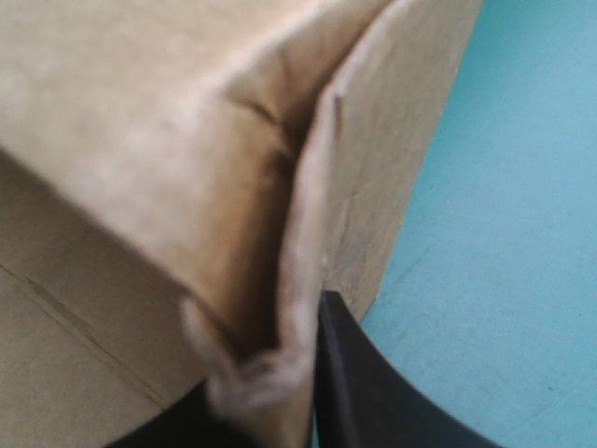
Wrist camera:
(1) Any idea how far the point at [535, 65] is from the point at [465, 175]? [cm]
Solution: 10.2
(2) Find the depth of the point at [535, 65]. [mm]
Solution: 302
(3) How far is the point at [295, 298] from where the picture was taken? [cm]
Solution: 9.2
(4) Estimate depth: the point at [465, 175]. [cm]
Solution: 26.2
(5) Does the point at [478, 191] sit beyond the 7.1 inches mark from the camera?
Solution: yep
